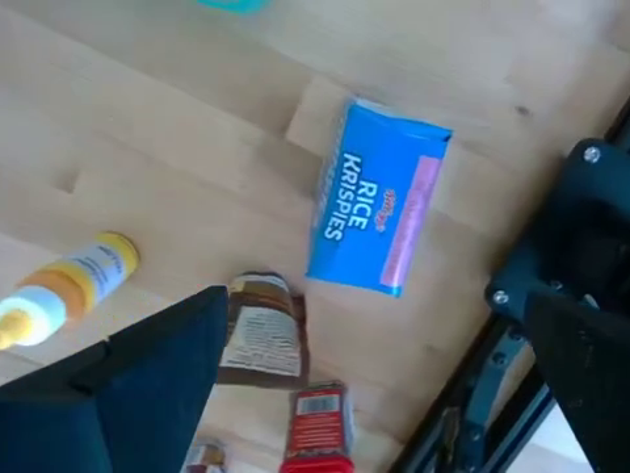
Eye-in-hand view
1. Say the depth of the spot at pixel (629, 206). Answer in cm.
I'd say 25.5 cm.
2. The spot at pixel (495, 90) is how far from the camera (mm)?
The camera is 262 mm from the spot at pixel (495, 90).
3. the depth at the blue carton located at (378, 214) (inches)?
The depth is 6.4 in.
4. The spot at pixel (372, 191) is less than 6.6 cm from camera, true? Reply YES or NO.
NO
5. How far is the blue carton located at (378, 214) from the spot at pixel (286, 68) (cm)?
Around 14.7 cm.
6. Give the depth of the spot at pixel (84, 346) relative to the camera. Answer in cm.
Its depth is about 33.4 cm.
